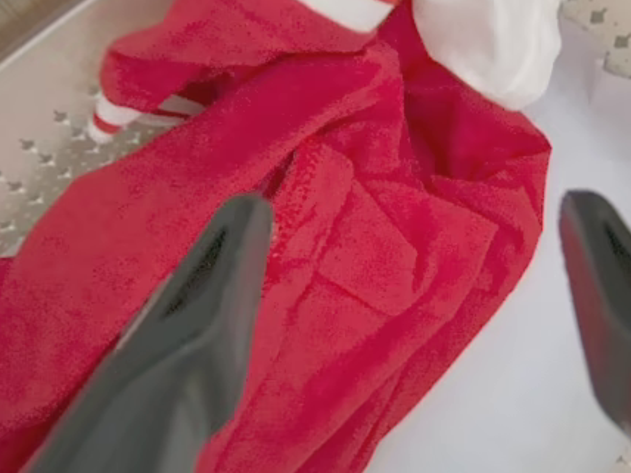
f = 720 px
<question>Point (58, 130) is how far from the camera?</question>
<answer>231 mm.</answer>
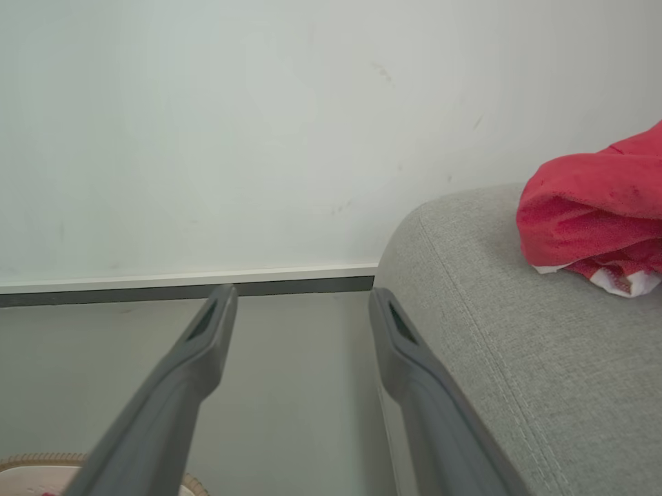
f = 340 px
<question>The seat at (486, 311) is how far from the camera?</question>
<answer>239 mm.</answer>
